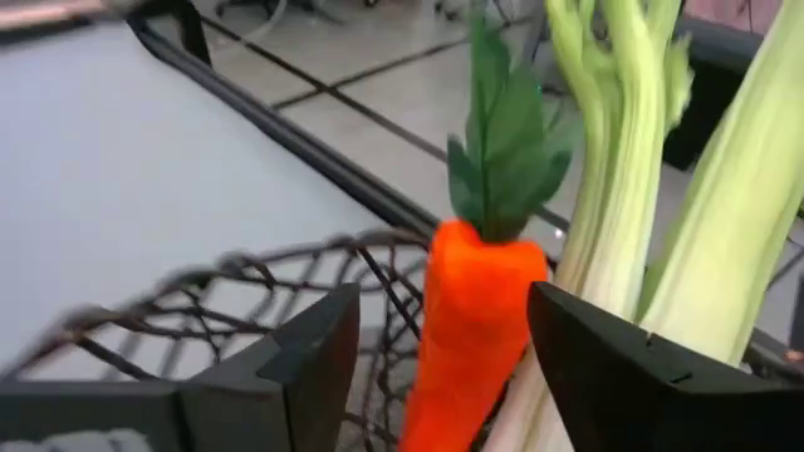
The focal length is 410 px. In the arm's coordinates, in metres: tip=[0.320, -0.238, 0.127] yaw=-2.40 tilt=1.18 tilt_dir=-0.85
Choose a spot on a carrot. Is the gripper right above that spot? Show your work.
Carrot: at (471, 315)
Where the gripper would land: (429, 357)
Error right in the image ≈ 0.010 m
Error up in the image ≈ 0.004 m
Image right, in the arm's axes = (cos(yaw), sin(yaw)) = (cos(-2.40), sin(-2.40)) = (-0.737, -0.675)
Image up, in the arm's axes = (-sin(yaw), cos(yaw)) = (0.675, -0.737)
Move = error right × image right + error up × image up = 0.010 × (-0.737, -0.675) + 0.004 × (0.675, -0.737) = (-0.005, -0.010) m
Goal = tip + move = (0.320, -0.238) + (-0.005, -0.010) = (0.315, -0.248) m
Distance to move = √((-0.005)² + (-0.010)²) = 0.011 m
Lined up (within 0.02 m)? 0.011 < 0.02, so yes
